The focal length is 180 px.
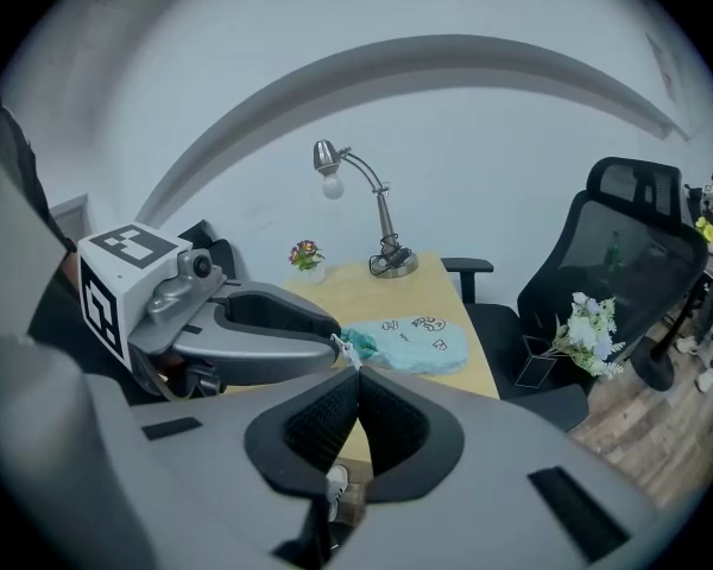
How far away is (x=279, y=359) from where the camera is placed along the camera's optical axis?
0.097 m

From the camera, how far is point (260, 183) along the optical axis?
29.67 inches

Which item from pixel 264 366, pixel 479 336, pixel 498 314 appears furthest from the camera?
pixel 498 314

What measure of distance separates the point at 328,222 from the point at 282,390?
2.690ft

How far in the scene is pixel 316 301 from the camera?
527 millimetres

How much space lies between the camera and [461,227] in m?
0.726

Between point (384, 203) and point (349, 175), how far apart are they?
0.336 meters

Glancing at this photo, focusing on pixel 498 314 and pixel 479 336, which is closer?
pixel 479 336

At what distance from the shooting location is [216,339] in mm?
92

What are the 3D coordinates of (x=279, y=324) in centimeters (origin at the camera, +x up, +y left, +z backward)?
(-3.4, 6.5, -14.6)

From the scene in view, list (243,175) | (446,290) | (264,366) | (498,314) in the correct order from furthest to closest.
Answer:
1. (243,175)
2. (498,314)
3. (446,290)
4. (264,366)

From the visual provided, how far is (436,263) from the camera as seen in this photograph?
533 millimetres

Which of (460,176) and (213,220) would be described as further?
(213,220)

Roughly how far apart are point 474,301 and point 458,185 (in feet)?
1.669

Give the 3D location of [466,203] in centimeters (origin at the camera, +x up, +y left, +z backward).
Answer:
(35.5, -48.2, -67.0)

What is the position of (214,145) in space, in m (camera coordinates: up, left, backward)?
(0.724, 0.750, -0.642)

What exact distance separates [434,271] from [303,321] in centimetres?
45.2

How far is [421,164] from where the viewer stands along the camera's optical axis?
625mm

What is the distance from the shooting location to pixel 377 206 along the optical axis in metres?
0.743

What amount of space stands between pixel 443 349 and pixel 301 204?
0.829 m

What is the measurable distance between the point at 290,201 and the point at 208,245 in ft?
1.977

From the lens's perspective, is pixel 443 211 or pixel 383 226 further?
pixel 443 211

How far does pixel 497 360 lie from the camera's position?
47.7 cm
